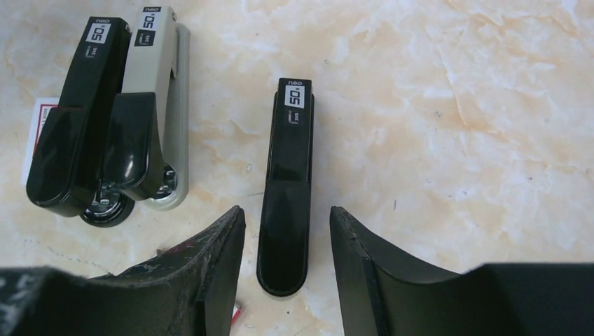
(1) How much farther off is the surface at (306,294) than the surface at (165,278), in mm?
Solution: 156
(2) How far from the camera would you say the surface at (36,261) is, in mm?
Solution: 223
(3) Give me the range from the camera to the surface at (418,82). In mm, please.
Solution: 249
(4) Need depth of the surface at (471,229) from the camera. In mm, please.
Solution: 229
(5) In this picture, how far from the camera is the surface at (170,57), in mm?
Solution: 221
